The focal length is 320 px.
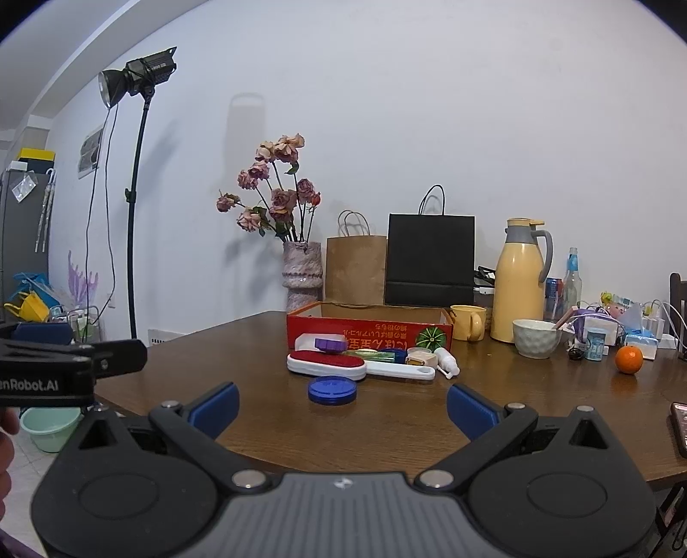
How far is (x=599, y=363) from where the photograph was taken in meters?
0.520

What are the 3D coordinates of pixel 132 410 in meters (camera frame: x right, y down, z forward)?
(-0.272, 0.130, 0.329)

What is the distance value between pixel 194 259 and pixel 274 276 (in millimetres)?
414

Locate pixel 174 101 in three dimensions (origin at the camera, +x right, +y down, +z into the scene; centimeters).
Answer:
(-86.5, -105.9, 119.8)

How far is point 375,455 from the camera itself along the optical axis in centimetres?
28.3

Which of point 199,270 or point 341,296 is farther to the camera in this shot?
point 199,270

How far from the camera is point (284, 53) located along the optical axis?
101.0 cm

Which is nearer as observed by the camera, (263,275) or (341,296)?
(341,296)

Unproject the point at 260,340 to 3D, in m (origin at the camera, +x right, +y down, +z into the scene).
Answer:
(-0.191, 0.071, 0.708)

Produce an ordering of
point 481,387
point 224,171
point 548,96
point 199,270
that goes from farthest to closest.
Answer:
point 199,270
point 224,171
point 548,96
point 481,387

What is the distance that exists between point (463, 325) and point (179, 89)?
1.686m

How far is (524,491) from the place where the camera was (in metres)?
0.046

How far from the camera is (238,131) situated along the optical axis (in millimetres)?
1115

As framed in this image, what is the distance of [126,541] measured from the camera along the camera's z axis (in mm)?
31

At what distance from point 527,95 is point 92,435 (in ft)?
4.158

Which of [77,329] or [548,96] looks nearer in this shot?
[548,96]

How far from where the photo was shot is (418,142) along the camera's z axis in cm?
92.9

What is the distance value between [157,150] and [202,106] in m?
0.332

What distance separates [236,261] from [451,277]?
79.8cm

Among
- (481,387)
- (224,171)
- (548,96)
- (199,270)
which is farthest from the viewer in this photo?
(199,270)

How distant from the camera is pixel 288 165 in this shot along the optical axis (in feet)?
3.502

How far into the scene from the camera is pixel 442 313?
759mm

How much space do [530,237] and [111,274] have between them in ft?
6.392
